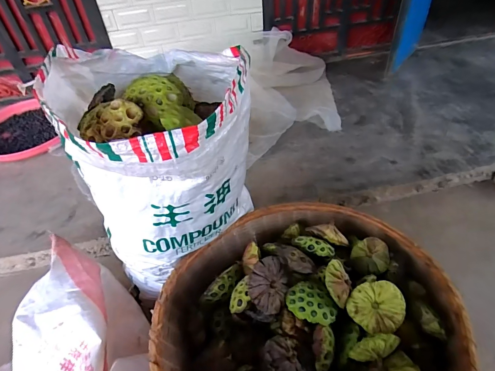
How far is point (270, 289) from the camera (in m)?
0.68
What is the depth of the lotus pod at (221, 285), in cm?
76.4
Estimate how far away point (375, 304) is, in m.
0.64
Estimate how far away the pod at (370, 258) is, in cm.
76.0
